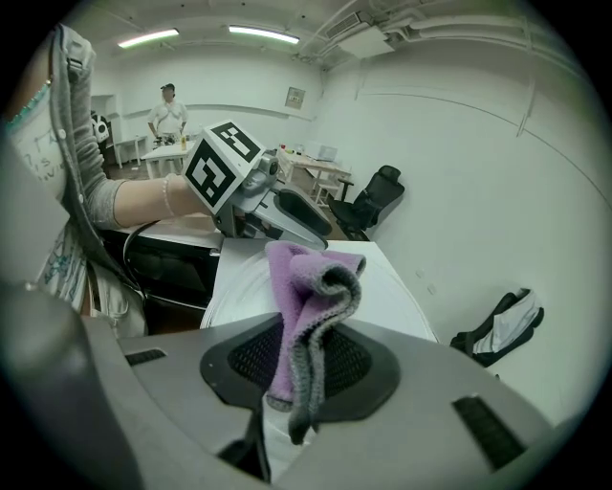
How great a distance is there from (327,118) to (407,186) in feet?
9.40

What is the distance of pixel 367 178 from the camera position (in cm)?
205.6

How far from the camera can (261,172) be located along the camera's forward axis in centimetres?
16.8

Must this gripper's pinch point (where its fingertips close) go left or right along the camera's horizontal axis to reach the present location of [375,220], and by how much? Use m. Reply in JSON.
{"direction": "right", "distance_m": 0.865}

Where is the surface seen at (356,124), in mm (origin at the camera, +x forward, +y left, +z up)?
(2103, -902, 2152)

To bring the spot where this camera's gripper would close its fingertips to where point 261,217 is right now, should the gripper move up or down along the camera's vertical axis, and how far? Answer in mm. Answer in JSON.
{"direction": "up", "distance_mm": 83}

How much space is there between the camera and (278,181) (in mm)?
209

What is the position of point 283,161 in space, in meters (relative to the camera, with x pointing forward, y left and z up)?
(2.029, 0.348, 1.268)

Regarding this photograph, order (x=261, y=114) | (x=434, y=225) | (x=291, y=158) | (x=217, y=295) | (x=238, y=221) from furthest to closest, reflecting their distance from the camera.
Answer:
(x=261, y=114) > (x=291, y=158) > (x=434, y=225) > (x=238, y=221) > (x=217, y=295)

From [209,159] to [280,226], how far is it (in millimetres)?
102

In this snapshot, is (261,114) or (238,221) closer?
(238,221)

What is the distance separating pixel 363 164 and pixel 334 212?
112.0 cm

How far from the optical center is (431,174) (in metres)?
1.18

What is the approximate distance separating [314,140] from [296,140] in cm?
69.0

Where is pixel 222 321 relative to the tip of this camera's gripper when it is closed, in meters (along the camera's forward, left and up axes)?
(0.006, 0.070, -0.017)

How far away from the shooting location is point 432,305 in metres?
1.22

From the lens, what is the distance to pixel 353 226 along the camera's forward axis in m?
1.71

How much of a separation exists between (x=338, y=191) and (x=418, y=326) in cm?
262.4

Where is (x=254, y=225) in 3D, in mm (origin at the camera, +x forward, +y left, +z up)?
(174, 64, 23)

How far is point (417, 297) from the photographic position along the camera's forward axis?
140.8 centimetres

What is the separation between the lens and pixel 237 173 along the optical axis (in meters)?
0.12

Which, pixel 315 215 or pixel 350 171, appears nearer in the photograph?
pixel 315 215

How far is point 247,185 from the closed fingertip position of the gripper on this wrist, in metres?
0.14

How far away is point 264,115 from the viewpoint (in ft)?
10.34

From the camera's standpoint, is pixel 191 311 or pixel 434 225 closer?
pixel 191 311

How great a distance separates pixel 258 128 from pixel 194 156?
15.602 ft

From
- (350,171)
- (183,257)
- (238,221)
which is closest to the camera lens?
(238,221)
